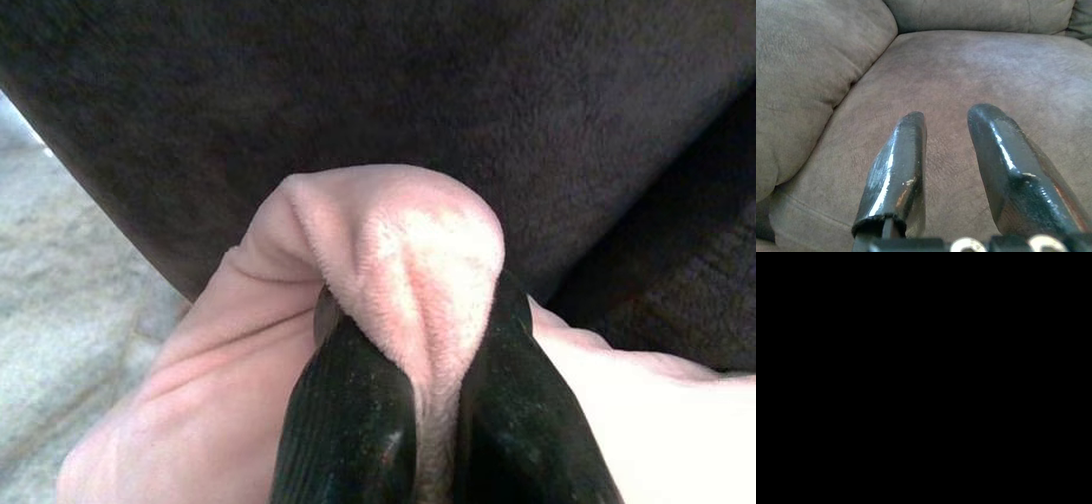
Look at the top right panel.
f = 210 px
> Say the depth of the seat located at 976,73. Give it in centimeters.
32.0 cm.
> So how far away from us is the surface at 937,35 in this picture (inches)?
18.6 in.
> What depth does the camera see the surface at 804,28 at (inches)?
10.8 in.
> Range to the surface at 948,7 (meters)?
0.504 m.
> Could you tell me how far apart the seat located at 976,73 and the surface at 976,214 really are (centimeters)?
20.2 cm.
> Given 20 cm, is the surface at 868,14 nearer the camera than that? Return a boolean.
False
